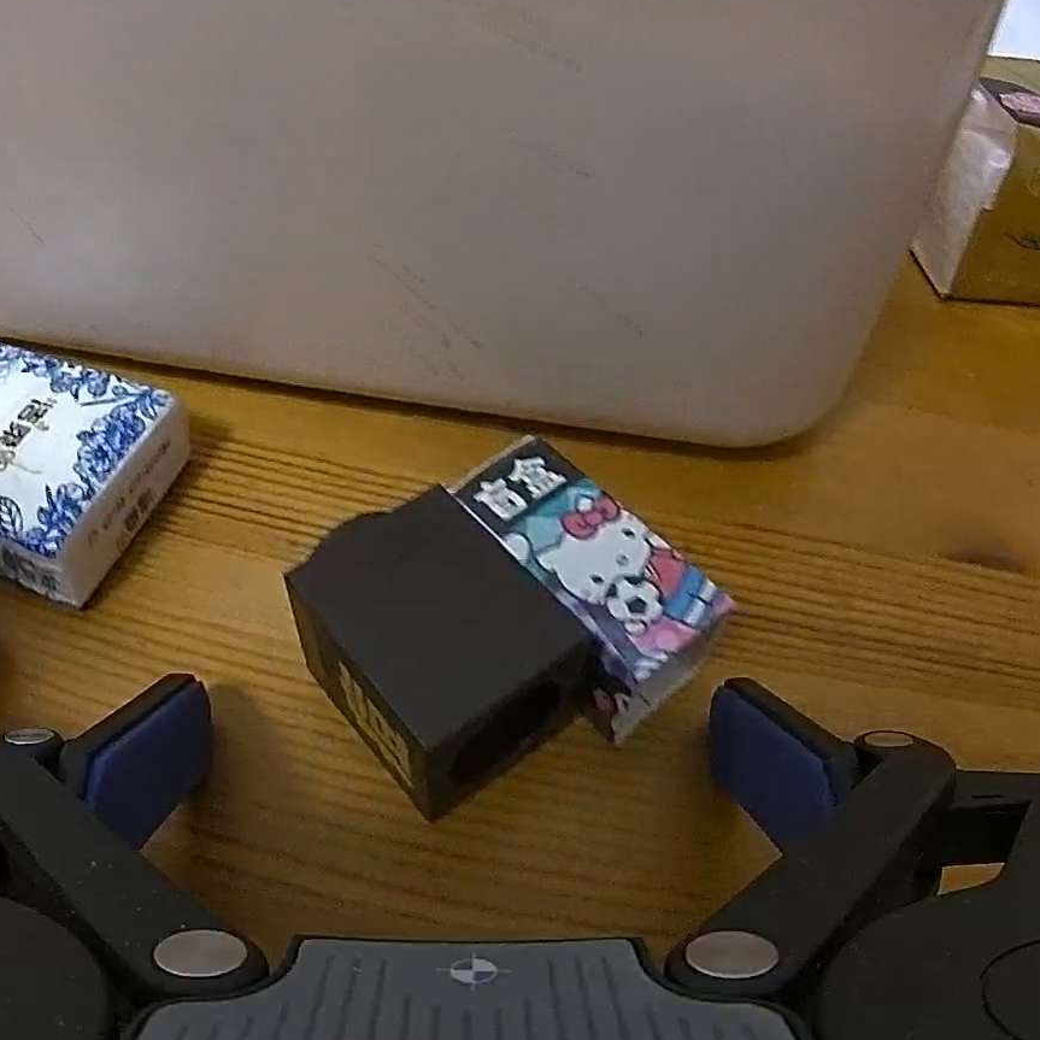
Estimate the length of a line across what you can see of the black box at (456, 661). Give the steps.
Actual span ≈ 4.8 cm
Edge pixels: (345, 522), (527, 750)
Span in pixels = √((527 - 345)² + (750 - 522)²) = 292 px
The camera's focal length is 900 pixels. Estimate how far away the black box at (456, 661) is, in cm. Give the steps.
Distance from the camera = focal length × actual span / span in pixels = 900 × 4.8 / 292 = 14.8 cm
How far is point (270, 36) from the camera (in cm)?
12.8
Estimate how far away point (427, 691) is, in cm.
13.0
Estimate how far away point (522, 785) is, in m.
0.15
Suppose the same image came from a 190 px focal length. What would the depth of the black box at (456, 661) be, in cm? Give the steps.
Distance from the camera = focal length × actual span / span in pixels = 190 × 4.8 / 292 = 3.1 cm
